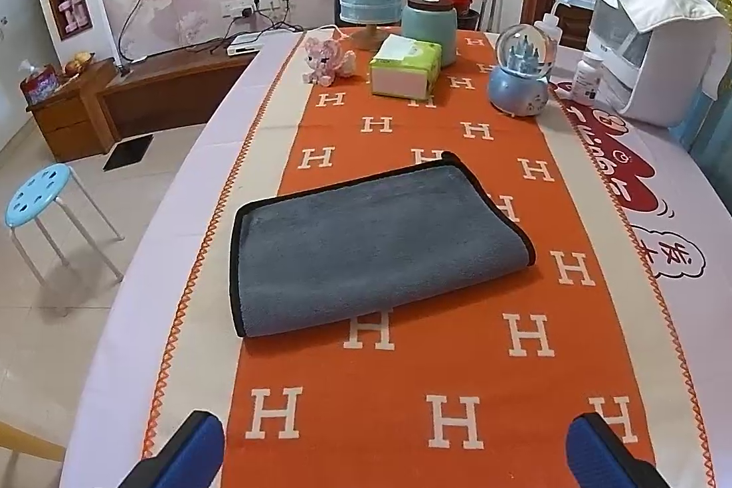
1. Say which is nearer to the lens: the snow globe or the grey towel.
The grey towel.
2. Longest visible extent of the grey towel (cm)? Round it.
30 centimetres.
3. What's the depth to the teal jar (cm)? Round it.
62 centimetres.
4. How far off is the snow globe at (x=517, y=81) from the grey towel at (x=394, y=238) (cm)? Round it.
37 centimetres.
